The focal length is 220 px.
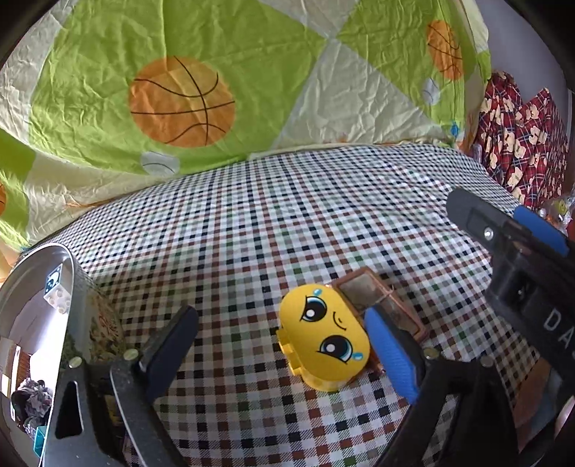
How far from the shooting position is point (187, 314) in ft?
0.284

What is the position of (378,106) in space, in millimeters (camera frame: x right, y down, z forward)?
(170, -239, 341)

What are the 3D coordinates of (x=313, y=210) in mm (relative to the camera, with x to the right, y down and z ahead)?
(29, -25, 243)

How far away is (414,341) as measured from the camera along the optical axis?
72 millimetres

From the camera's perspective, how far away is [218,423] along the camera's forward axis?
90 millimetres

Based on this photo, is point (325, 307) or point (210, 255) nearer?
point (325, 307)

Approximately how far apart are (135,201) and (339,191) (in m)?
0.313

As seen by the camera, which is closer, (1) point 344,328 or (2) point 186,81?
(1) point 344,328

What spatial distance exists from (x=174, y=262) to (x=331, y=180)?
0.723 feet

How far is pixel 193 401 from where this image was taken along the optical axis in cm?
10.0

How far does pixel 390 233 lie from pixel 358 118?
0.256 meters

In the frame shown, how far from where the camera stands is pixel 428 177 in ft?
0.968

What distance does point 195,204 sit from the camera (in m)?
0.274

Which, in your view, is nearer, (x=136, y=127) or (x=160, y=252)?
(x=160, y=252)

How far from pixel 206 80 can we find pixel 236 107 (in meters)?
0.063

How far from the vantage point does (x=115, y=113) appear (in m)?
0.216

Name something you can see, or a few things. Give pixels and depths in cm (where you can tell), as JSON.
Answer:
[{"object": "basketball-print sheet", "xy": [251, 89], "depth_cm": 27.4}, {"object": "round metal tin", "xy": [19, 289]}, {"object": "white block", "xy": [57, 294]}, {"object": "flat brown box", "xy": [374, 293], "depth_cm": 13.9}]

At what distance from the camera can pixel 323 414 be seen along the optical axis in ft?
0.309
